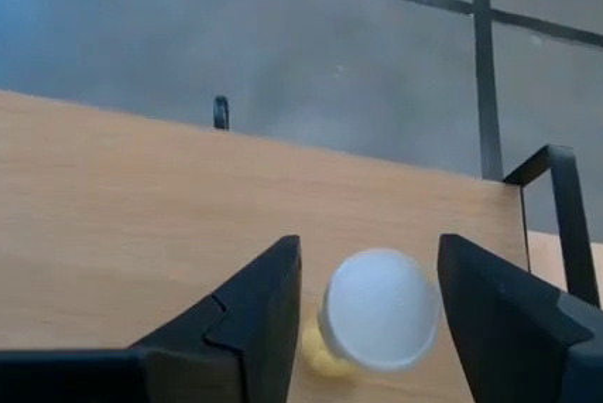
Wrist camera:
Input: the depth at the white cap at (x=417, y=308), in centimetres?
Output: About 10.2 cm from the camera.
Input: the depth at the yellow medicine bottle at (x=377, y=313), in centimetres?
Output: About 10.0 cm from the camera.
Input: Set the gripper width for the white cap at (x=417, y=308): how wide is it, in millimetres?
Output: Around 25 mm, I'd say.
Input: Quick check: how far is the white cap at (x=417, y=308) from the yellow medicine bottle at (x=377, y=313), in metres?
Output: Just about 0.009 m.
